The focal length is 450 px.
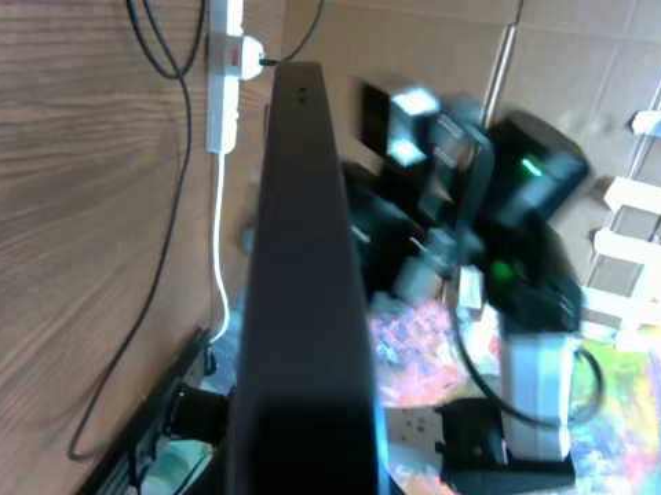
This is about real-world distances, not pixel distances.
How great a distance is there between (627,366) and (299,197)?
4.098ft

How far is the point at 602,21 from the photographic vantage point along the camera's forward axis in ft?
2.739

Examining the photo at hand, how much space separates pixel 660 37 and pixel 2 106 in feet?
3.338

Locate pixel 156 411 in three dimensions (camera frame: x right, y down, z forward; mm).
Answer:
(-216, 204, 539)

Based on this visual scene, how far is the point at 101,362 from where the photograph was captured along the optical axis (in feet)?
1.389

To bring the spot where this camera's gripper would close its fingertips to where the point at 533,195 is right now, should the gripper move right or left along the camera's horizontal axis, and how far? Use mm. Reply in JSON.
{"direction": "right", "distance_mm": 141}

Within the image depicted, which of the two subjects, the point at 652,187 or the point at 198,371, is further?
the point at 652,187

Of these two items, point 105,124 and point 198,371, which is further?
point 198,371

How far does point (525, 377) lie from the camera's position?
1.306 feet

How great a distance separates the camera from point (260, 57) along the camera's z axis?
575 mm

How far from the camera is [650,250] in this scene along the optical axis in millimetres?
972

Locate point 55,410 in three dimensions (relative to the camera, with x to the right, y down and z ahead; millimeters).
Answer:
(-233, 139, 363)

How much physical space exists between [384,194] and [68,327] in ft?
0.933

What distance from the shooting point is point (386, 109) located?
0.251 meters

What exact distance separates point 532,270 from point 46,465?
42.3cm

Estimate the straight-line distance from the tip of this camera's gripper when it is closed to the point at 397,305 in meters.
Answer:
0.183

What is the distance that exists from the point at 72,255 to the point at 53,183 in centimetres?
6.5

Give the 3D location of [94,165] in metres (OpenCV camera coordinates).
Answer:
(-0.196, -0.068, 0.358)

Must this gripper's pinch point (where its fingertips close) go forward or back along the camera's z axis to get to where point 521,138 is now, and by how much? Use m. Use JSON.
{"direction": "forward", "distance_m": 0.192}

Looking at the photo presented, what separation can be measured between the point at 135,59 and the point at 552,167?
0.352 m

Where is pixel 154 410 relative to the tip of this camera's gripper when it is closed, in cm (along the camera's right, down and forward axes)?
(-21.1, 16.8, 44.5)

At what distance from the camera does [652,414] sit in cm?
111.4

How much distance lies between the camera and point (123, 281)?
0.439m

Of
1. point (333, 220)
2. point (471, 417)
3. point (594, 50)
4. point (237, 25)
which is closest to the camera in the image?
point (333, 220)

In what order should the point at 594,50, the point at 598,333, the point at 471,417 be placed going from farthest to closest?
1. the point at 598,333
2. the point at 594,50
3. the point at 471,417

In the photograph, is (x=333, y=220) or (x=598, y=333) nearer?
(x=333, y=220)

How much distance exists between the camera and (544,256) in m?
0.330
